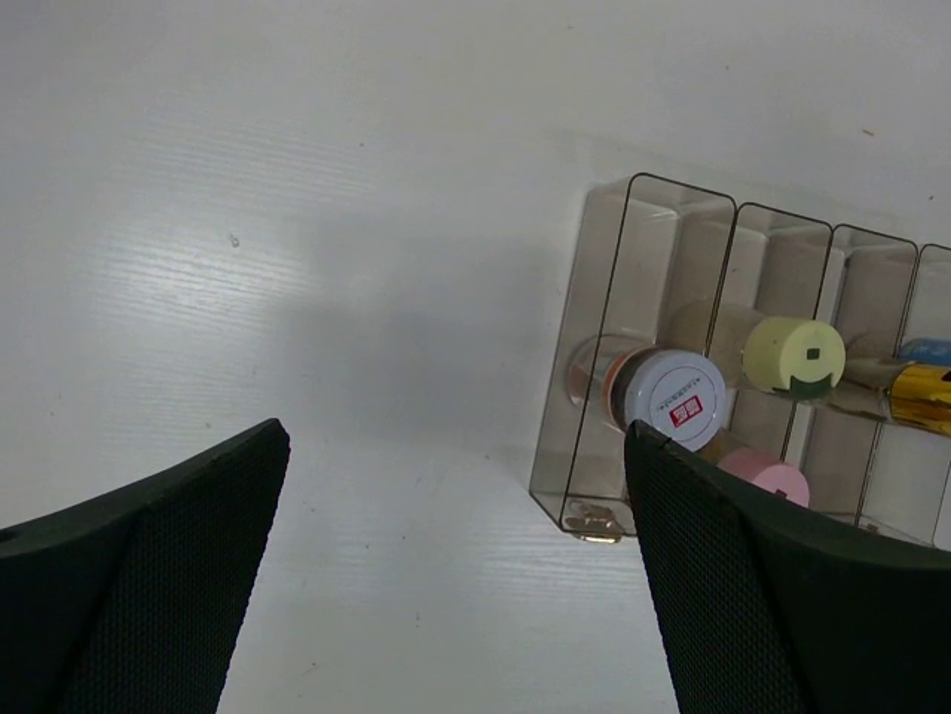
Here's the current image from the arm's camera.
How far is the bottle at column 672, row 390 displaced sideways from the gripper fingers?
Right 117 millimetres.

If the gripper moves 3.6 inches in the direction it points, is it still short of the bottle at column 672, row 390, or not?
Yes.

